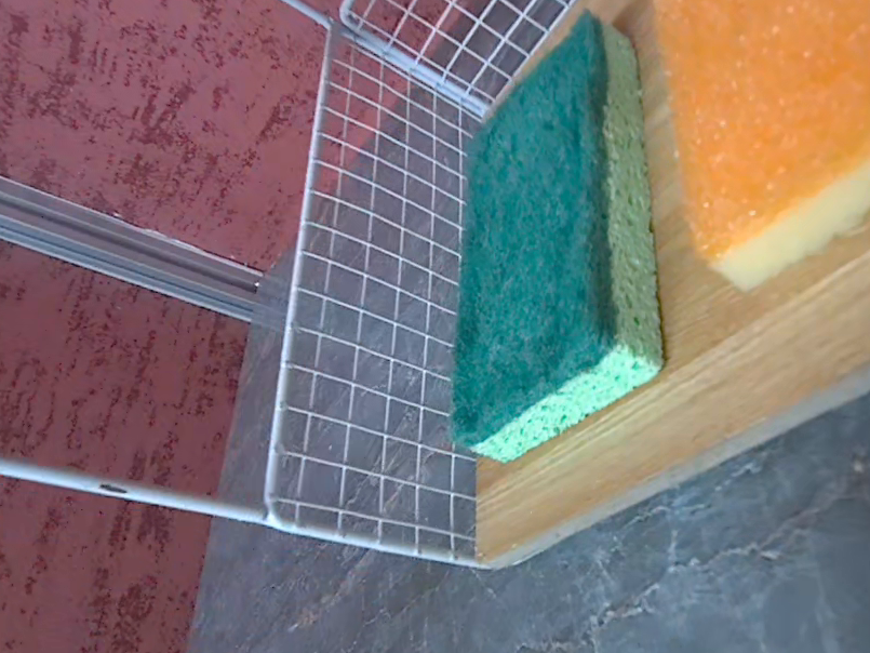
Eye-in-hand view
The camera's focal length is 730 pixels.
Prompt: Moving the dark green sponge near x=547, y=243 horizontally to reach the orange sponge near x=833, y=5: right or left?
(A) right
(B) left
Response: A

Prompt: To place the orange sponge near x=833, y=5 at the dark green sponge near x=547, y=243, would a person move it down or up in the picture?
(A) down
(B) up
Response: A

